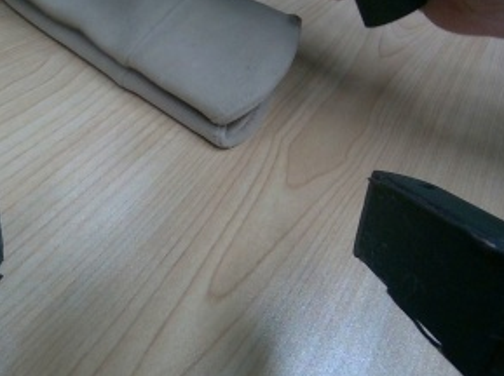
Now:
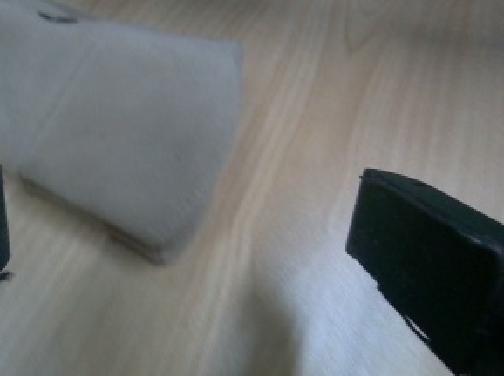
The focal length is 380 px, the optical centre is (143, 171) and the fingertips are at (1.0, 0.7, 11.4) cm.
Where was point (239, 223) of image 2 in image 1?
[280, 139]
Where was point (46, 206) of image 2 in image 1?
[134, 99]
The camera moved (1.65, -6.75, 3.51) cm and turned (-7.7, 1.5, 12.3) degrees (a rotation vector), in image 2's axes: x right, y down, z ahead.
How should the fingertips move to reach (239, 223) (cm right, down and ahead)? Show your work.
Match in image 1: (280, 139)
Lens distortion: small
Without the rotation = (280, 139) rotated by (7.7, -1.5, -12.3) degrees = (257, 59)
Parallax in y = 59 - 223 = -164 px
Pixels from centre = 59 - 171 = -112 px
Depth = (focal length · move down - pixels from centre · move ahead) / parallax = (380 · (-6.75) - (-112) · 3.51) / (-164) = (-2565 - (-393.12)) / (-164) = -2171.88 / (-164) = 13.2 cm
Right of the camera = (x - centre x) · depth / focal length = (239 - 143) · 13.2 / 380 = 3.3 cm
Down from the camera = (y - centre y) · depth / focal length = (223 - 171) · 13.2 / 380 = 1.8 cm
From the fingertips = (right, down, depth) - fingertips = (3.3, 1.8, 13.2) - (1.0, 0.7, 11.4) = (2.3, 1.1, 1.8) cm
Between the fingers? maybe
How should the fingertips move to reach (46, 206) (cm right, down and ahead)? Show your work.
Match in image 1: (134, 99)
Lens distortion: small
Without the rotation = (134, 99) rotated by (7.7, -1.5, -12.3) degrees = (102, 49)
Parallax in y = 49 - 206 = -157 px
Pixels from centre = 49 - 171 = -122 px
Depth = (focal length · move down - pixels from centre · move ahead) / parallax = (380 · (-6.75) - (-122) · 3.51) / (-157) = (-2565 - (-428.22)) / (-157) = -2136.78 / (-157) = 13.6 cm
Right of the camera = (x - centre x) · depth / focal length = (46 - 143) · 13.6 / 380 = -3.5 cm
Down from the camera = (y - centre y) · depth / focal length = (206 - 171) · 13.6 / 380 = 1.3 cm
From the fingertips = (right, down, depth) - fingertips = (-3.5, 1.3, 13.6) - (1.0, 0.7, 11.4) = (-4.5, 0.6, 2.2) cm
Between the fingers? no
